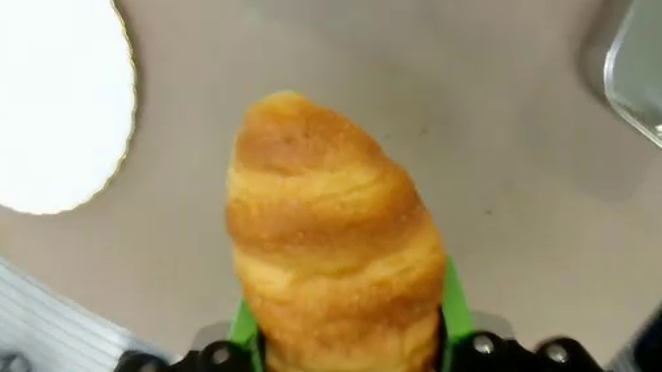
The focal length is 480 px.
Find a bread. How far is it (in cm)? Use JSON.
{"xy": [340, 253], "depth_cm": 10.8}
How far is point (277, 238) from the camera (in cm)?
10.9
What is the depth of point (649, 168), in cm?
32.1
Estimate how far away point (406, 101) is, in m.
0.32
